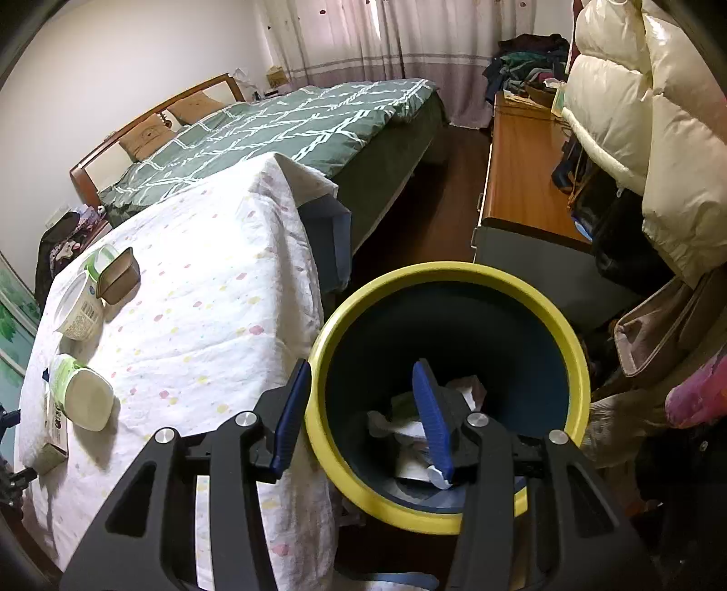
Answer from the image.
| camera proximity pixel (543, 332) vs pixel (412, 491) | pixel (543, 332) |
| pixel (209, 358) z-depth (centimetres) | 18.4 |
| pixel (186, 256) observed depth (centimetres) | 27.5 |
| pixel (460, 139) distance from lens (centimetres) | 221.9 |
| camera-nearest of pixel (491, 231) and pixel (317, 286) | pixel (317, 286) |
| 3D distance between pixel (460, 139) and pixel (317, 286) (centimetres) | 259.8 |
